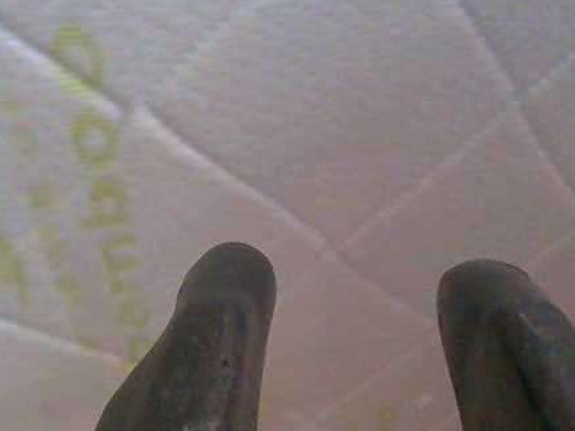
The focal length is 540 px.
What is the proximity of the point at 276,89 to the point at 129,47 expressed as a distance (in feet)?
0.158

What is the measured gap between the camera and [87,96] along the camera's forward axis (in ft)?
0.578

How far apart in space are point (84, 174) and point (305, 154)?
7.8 cm

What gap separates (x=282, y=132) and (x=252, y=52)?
31mm

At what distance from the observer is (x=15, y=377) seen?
0.784ft

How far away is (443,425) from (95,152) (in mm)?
295

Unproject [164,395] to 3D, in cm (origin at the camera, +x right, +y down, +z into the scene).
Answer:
(-1.4, 2.0, 5.9)

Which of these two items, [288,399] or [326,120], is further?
[288,399]

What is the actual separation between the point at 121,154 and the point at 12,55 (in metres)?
0.043

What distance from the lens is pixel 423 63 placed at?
0.196 meters

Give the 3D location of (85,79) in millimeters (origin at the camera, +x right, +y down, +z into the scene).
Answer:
(-62, -42, 173)

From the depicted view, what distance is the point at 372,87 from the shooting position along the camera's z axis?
0.197 metres

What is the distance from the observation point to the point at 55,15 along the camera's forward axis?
16.1 centimetres

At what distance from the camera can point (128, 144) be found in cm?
18.8

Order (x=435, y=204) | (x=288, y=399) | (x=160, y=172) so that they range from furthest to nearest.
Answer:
1. (x=288, y=399)
2. (x=435, y=204)
3. (x=160, y=172)

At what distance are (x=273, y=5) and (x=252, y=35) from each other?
0.011 meters

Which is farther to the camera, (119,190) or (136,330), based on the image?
(136,330)

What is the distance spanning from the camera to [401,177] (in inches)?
8.78

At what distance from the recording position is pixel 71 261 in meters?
0.210

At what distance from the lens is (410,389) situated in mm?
322

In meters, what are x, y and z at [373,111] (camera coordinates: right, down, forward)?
(0.032, -0.038, 0.202)

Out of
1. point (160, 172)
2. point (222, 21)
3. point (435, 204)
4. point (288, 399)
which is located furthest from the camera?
point (288, 399)

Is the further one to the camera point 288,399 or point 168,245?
point 288,399
